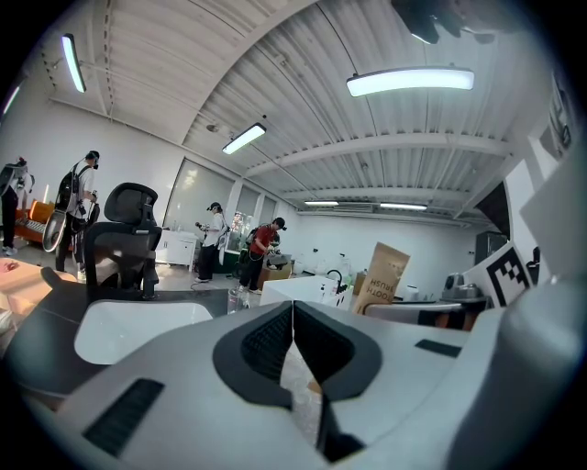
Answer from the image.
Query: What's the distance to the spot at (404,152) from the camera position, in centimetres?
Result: Close to 174.8 centimetres.
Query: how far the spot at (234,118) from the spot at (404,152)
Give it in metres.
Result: It comes to 2.914 metres.
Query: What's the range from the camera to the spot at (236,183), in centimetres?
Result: It's roughly 378.6 centimetres from the lens.
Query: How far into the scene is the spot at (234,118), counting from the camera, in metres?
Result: Its depth is about 1.817 metres.
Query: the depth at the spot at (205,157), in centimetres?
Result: Its depth is about 281.8 centimetres.
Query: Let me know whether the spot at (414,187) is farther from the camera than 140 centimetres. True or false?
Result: True
